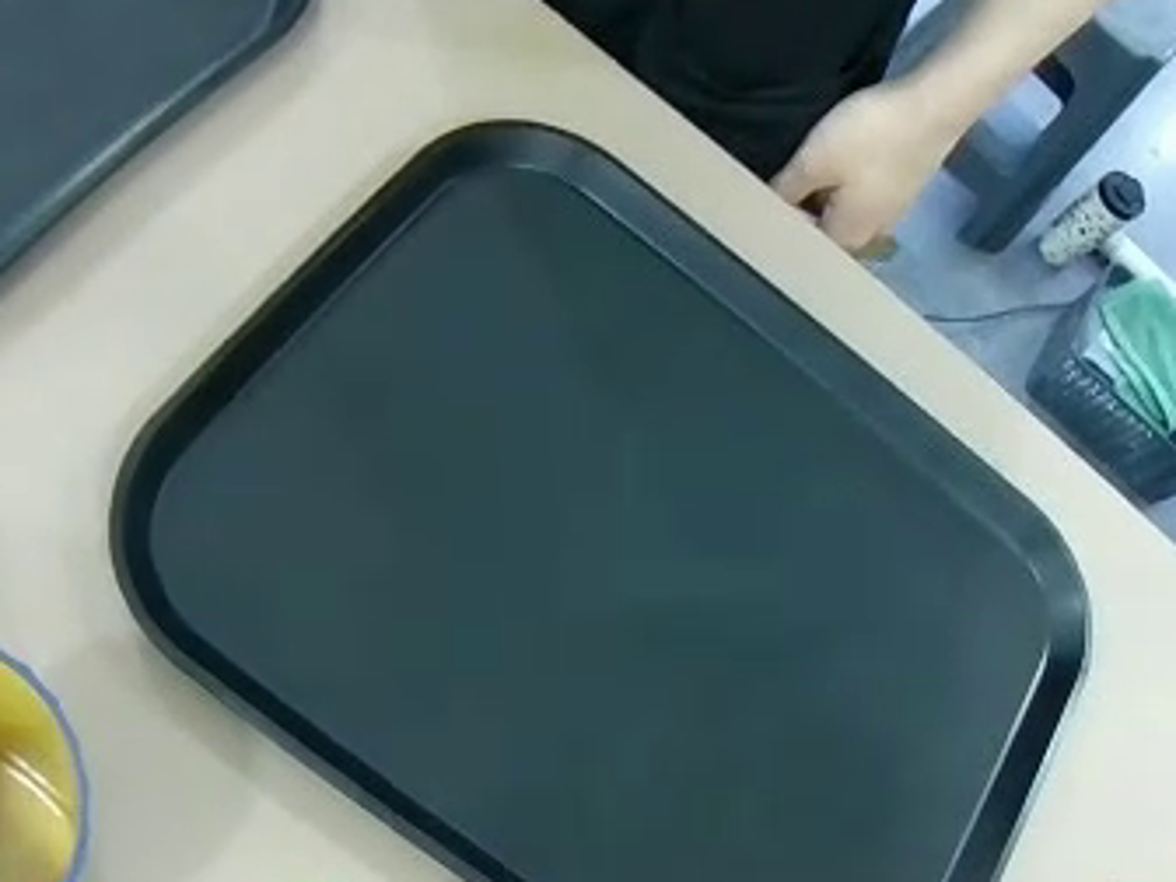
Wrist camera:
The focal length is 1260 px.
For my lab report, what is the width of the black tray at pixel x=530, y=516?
About 13.5 in.

